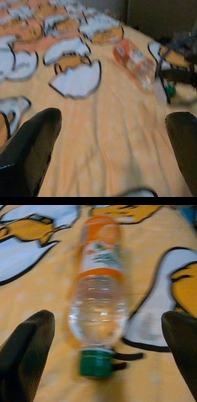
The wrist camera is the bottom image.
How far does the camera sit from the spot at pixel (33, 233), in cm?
approx. 27.3 cm
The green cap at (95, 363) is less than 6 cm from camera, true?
no
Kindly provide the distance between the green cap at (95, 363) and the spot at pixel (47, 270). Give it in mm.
approx. 138 mm
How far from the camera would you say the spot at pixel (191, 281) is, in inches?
approx. 8.2 in
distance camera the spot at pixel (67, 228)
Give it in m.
approx. 0.285 m
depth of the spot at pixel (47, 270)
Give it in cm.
approx. 21.8 cm
